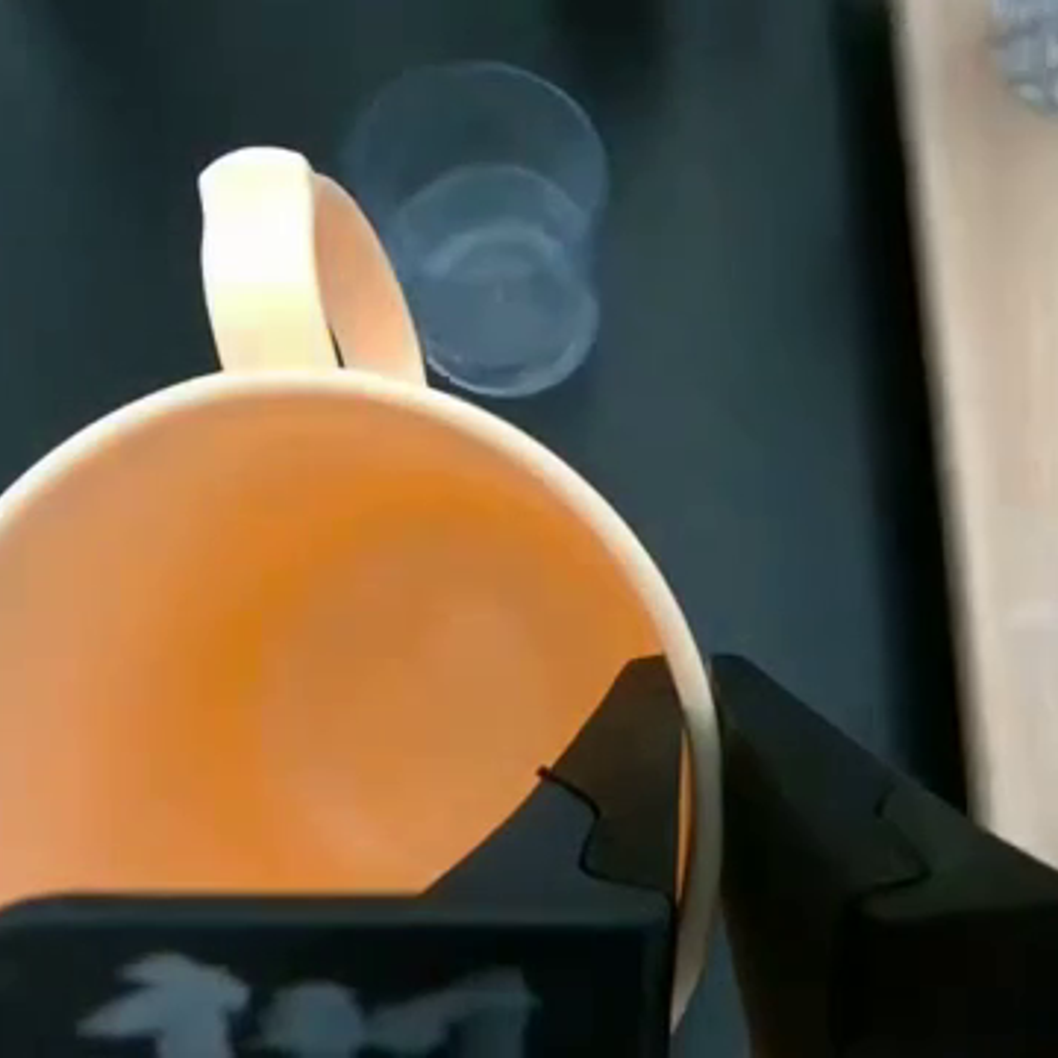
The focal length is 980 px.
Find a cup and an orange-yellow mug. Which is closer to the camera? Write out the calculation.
Cup: at (477, 171), depth ≈ 29.4 cm
Orange-yellow mug: at (292, 612), depth ≈ 14.8 cm
Compare the depths: 14.8 < 29.4
Answer: orange-yellow mug
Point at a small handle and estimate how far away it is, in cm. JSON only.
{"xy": [292, 263], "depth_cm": 11.4}
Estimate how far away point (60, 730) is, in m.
0.121
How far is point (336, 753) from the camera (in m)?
0.154
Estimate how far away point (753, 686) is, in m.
0.099
